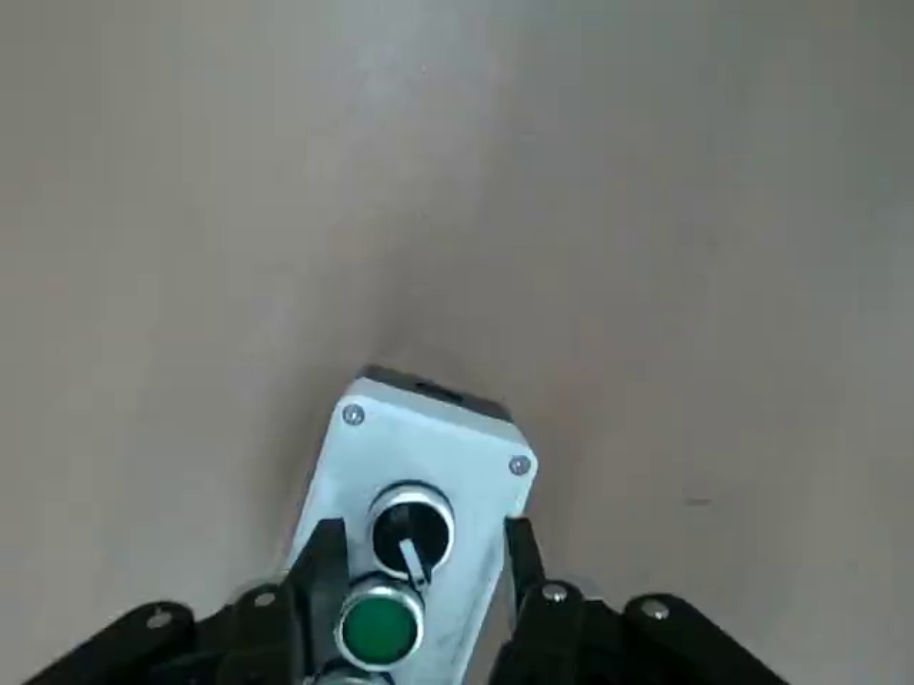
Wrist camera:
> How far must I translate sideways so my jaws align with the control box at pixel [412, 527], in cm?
0.6 cm to the left
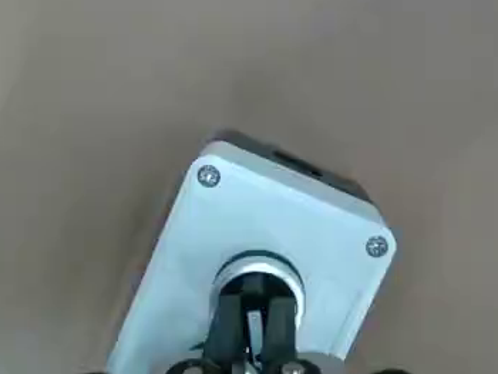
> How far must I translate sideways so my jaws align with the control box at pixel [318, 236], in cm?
1.7 cm to the right
